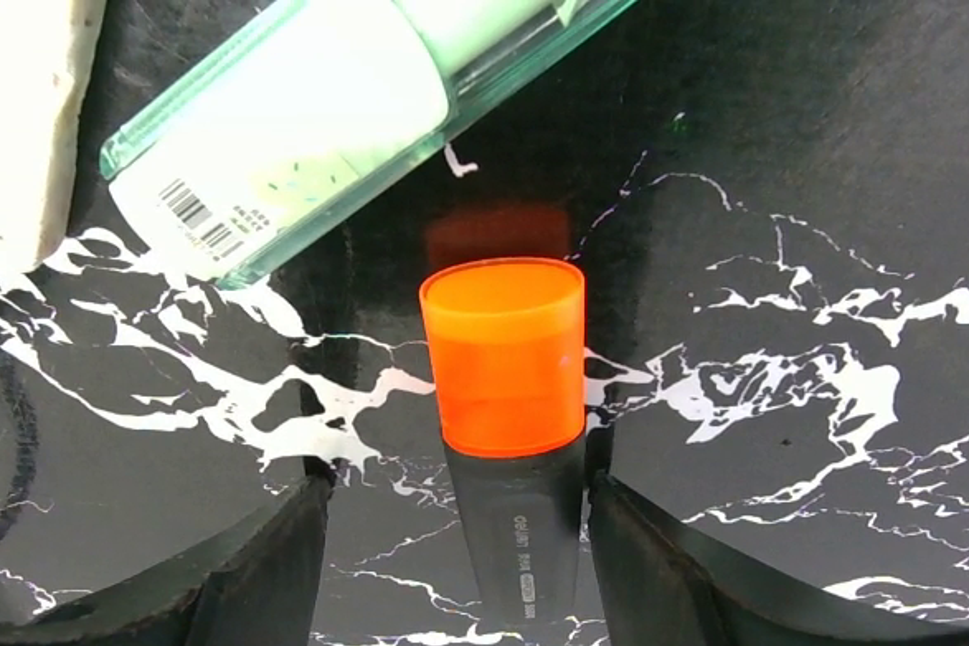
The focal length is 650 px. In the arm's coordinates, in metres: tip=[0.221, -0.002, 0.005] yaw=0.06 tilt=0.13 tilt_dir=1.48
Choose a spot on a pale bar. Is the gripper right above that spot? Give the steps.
Pale bar: at (10, 116)
Where the gripper would land: (454, 487)
Gap right in the picture ≈ -0.056 m
Gap up in the picture ≈ 0.088 m
Picture right, in the arm's axes = (cos(yaw), sin(yaw)) = (cos(0.06), sin(0.06)) = (0.998, 0.060)
Picture up, in the arm's axes = (-sin(yaw), cos(yaw)) = (-0.060, 0.998)
Move = gap right × picture right + gap up × picture up = -0.056 × (0.998, 0.060) + 0.088 × (-0.060, 0.998) = (-0.061, 0.084) m
New position = tip + move = (0.221, -0.002) + (-0.061, 0.084) = (0.160, 0.082) m
Distance to move = √((-0.061)² + 0.084²) = 0.104 m
Lined up (within 0.02 m)? 0.104 ≥ 0.02, so no
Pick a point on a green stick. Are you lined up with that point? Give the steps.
Green stick: at (340, 116)
Where the gripper would land: (454, 487)
Gap right in the picture ≈ -0.013 m
Gap up in the picture ≈ 0.087 m
Picture right, in the arm's axes = (cos(yaw), sin(yaw)) = (cos(0.06), sin(0.06)) = (0.998, 0.060)
Picture up, in the arm's axes = (-sin(yaw), cos(yaw)) = (-0.060, 0.998)
Move = gap right × picture right + gap up × picture up = -0.013 × (0.998, 0.060) + 0.087 × (-0.060, 0.998) = (-0.018, 0.086) m
New position = tip + move = (0.221, -0.002) + (-0.018, 0.086) = (0.203, 0.084) m
Distance to move = √((-0.018)² + 0.086²) = 0.088 m
Lined up (within 0.02 m)? 0.088 ≥ 0.02, so no
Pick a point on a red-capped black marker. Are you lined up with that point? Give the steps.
Red-capped black marker: at (505, 397)
Where the gripper would land: (454, 487)
Gap right in the picture ≈ 0.010 m
Gap up in the picture ≈ 0.044 m
Picture right, in the arm's axes = (cos(yaw), sin(yaw)) = (cos(0.06), sin(0.06)) = (0.998, 0.060)
Picture up, in the arm's axes = (-sin(yaw), cos(yaw)) = (-0.060, 0.998)
Move = gap right × picture right + gap up × picture up = 0.010 × (0.998, 0.060) + 0.044 × (-0.060, 0.998) = (0.007, 0.045) m
New position = tip + move = (0.221, -0.002) + (0.007, 0.045) = (0.228, 0.043) m
Distance to move = √(0.007² + 0.045²) = 0.046 m
Lined up (within 0.02 m)? 0.046 ≥ 0.02, so no
